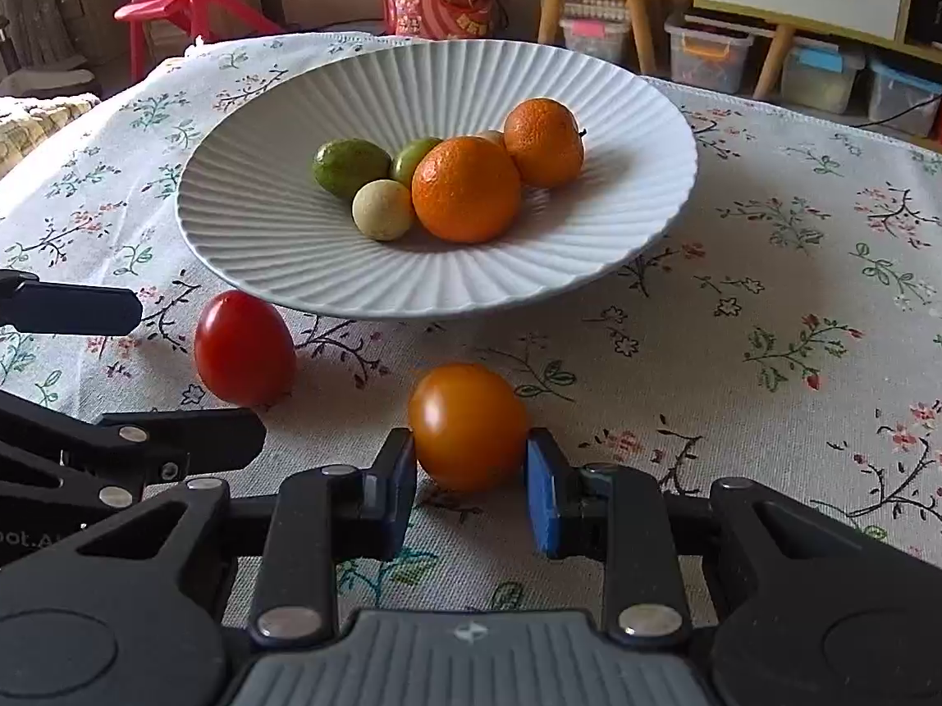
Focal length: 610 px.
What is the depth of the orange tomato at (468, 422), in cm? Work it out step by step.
Actual span: about 3.1 cm
Opposite edges: (454, 363), (485, 491)
Apparent span = sqrt((485 - 454)^2 + (491 - 363)^2) = 132 px
Depth = focal length * actual span / apparent span = 610 * 3.1 / 132 = 14.3 cm
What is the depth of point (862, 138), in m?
0.296
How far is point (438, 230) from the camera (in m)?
0.222
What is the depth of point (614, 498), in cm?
8.6
